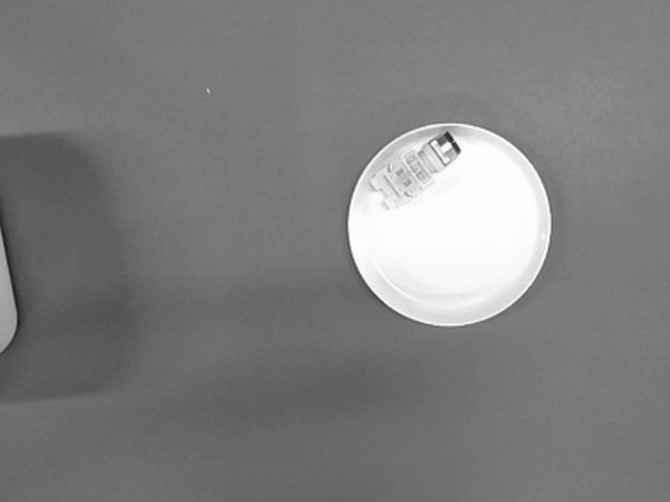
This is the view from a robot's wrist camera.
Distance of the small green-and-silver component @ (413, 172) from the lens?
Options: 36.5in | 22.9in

22.9in

